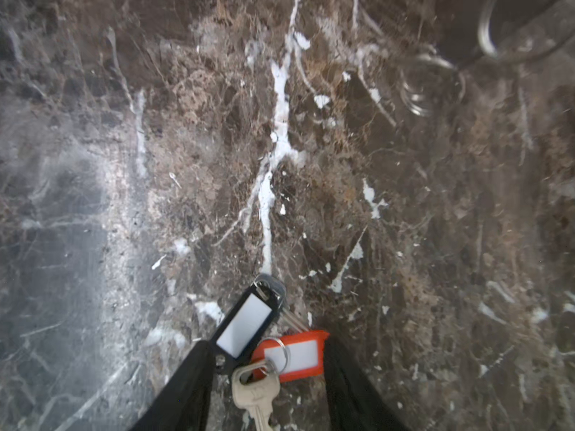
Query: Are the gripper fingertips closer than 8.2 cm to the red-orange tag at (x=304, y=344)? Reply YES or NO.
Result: YES
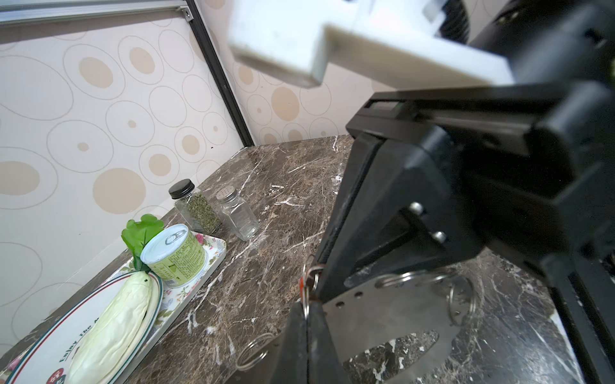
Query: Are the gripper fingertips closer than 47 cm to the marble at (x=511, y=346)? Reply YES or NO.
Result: YES
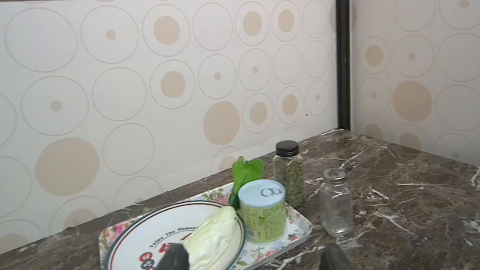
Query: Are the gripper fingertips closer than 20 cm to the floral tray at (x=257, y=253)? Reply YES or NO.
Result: NO
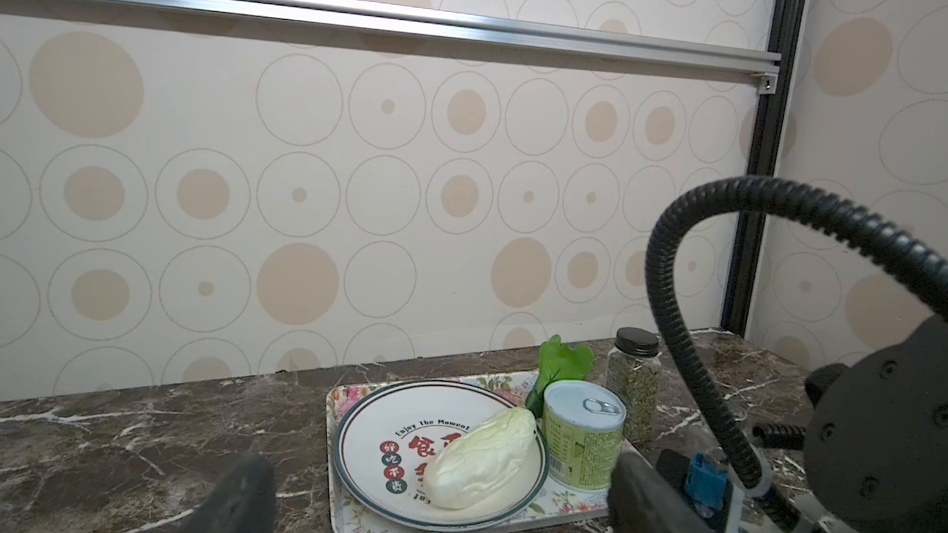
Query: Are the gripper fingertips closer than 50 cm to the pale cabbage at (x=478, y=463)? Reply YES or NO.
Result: YES
